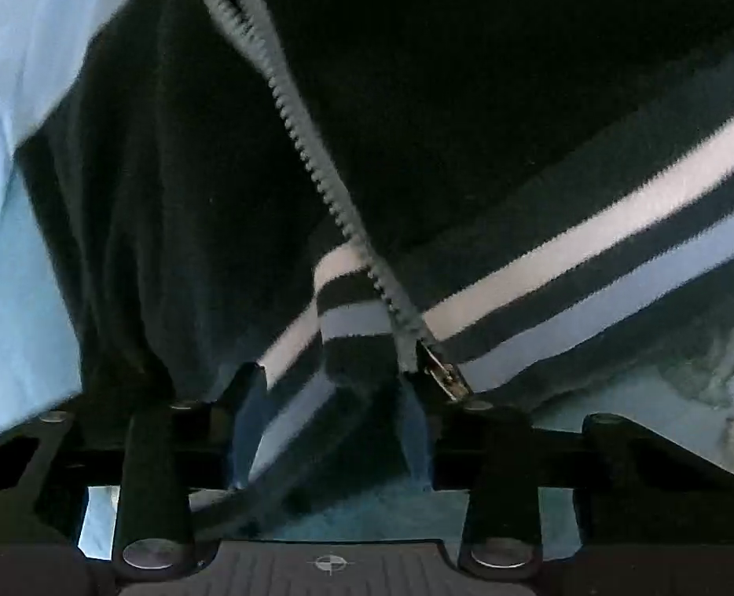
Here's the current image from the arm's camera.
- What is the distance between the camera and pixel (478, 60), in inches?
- around 5.1 in
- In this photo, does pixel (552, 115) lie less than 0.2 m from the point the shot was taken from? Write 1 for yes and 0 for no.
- 1
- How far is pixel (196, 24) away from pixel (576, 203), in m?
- around 0.133 m
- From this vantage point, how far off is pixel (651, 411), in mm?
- around 131 mm
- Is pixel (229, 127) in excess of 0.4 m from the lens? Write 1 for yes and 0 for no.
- 0
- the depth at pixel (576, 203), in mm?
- around 122 mm
